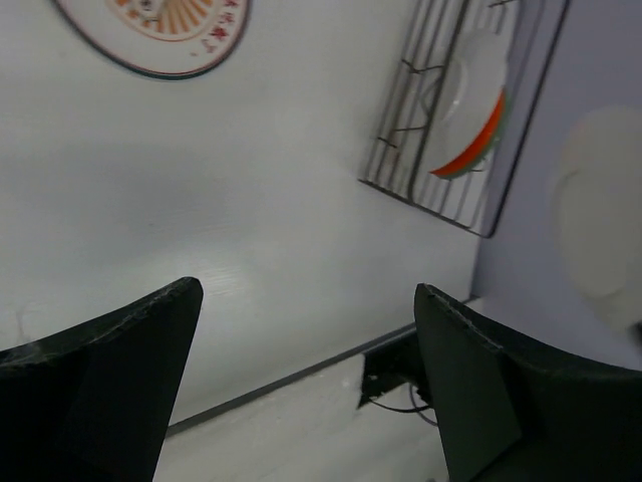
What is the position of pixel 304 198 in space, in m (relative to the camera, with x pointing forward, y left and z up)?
(0.497, 0.021, 0.058)

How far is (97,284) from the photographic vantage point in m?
0.363

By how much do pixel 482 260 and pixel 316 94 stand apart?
59.0 centimetres

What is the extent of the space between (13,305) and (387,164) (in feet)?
1.534

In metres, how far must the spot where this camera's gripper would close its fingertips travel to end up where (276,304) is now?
0.369

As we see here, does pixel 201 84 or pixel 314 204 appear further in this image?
pixel 314 204

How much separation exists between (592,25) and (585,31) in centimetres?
1.2

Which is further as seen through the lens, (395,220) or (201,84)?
(395,220)

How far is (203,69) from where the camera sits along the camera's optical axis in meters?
0.375

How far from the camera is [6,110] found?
292 millimetres

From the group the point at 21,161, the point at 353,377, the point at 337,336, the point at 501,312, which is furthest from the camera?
the point at 501,312

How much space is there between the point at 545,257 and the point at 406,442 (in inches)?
18.90

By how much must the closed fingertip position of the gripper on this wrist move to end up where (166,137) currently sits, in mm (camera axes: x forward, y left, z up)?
(221, 140, 118)

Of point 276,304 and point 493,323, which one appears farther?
point 276,304

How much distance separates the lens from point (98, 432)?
85 millimetres

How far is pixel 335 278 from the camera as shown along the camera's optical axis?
571mm

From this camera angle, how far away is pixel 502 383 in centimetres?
7.6

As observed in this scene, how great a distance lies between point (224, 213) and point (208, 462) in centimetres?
31.8

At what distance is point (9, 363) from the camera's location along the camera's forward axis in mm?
69

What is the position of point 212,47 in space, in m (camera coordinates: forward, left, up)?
(0.371, 0.103, 0.187)

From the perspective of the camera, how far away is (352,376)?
648 millimetres

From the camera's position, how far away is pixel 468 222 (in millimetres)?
786

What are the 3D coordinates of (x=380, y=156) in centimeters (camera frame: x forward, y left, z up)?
(56.6, -8.6, 12.7)

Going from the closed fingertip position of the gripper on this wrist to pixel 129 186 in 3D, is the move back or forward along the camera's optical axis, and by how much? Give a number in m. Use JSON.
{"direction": "forward", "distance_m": 0.211}

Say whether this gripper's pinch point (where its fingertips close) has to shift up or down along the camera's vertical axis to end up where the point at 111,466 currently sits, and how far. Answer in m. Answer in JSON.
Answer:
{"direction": "down", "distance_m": 0.035}

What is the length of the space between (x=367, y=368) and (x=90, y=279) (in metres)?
0.458

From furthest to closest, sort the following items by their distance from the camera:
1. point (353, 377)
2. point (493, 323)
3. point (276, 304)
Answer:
point (353, 377)
point (276, 304)
point (493, 323)
